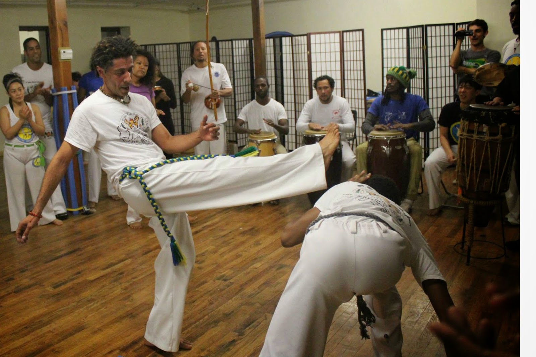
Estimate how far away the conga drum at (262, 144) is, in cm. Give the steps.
Opposite edges: (248, 144), (276, 144)
True size ~ 28.9 cm
Size in the image = 276 - 248 = 28 px
Focal length ~ 550 px
Distance = focal length * true size / size in the image = 550 * 28.9 / 28 = 567.7 cm
